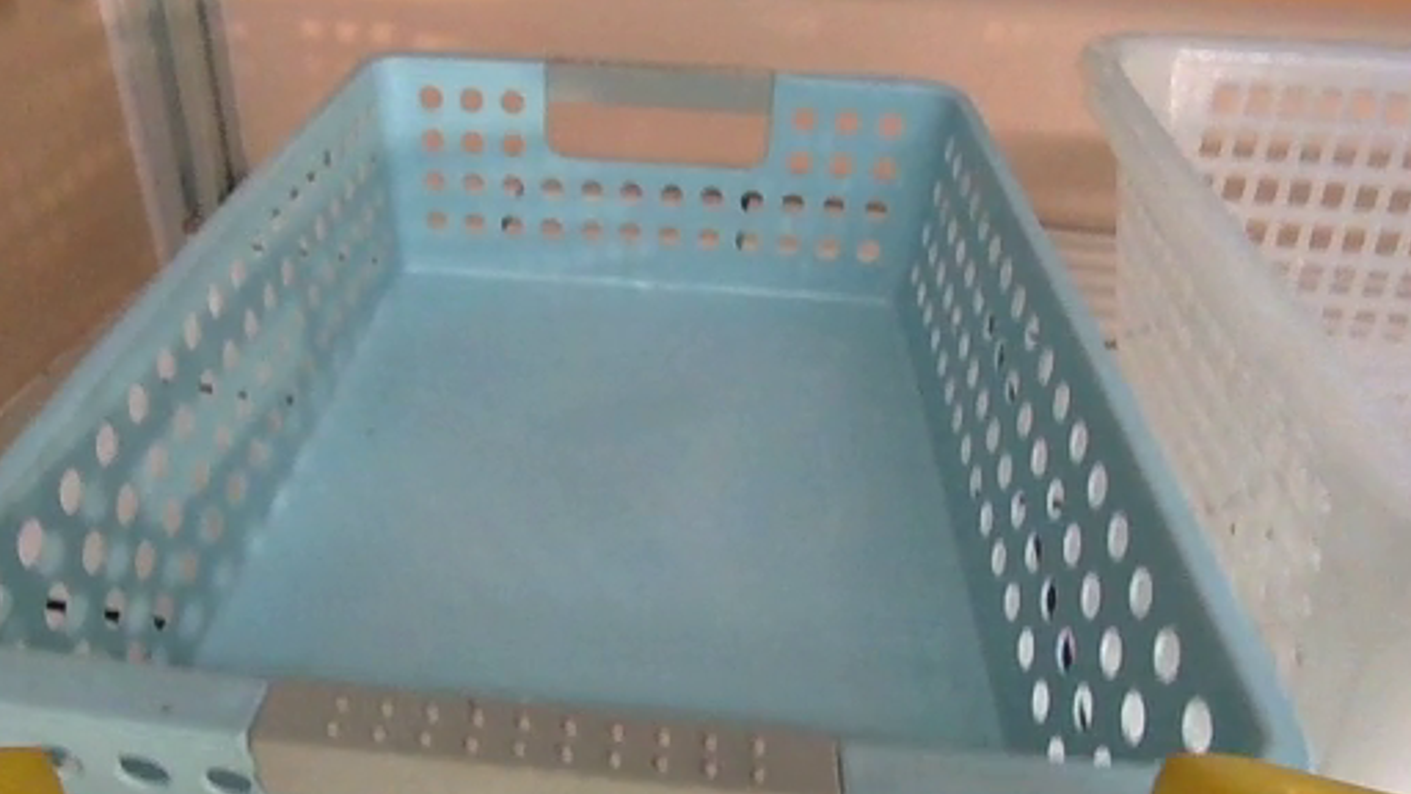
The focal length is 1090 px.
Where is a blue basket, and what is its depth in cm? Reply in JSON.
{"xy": [547, 558], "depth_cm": 29.1}
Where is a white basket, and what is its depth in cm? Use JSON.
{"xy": [1293, 177], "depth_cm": 35.7}
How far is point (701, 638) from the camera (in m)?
0.267
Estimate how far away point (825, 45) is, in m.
0.453
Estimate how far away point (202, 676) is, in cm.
15.3
